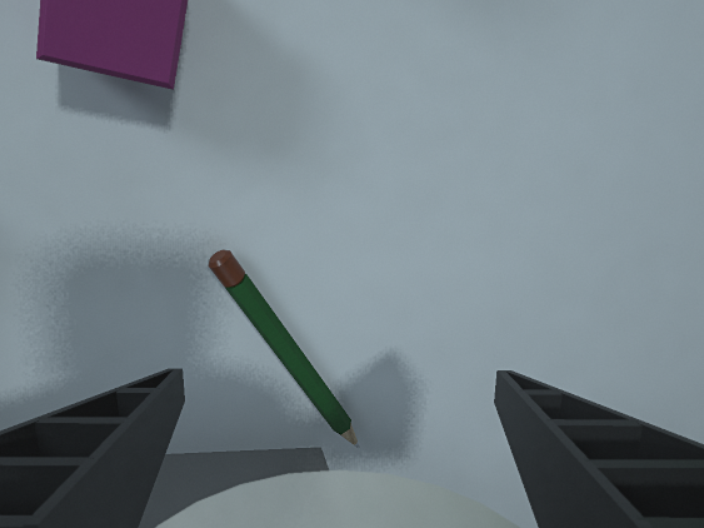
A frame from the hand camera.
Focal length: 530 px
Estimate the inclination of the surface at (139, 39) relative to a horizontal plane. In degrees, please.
0
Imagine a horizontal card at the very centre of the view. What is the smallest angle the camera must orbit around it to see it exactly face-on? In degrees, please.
33
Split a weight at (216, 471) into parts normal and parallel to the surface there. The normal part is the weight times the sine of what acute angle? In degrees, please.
0
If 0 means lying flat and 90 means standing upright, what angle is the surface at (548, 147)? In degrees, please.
0
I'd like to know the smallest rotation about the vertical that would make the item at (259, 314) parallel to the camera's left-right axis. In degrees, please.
64
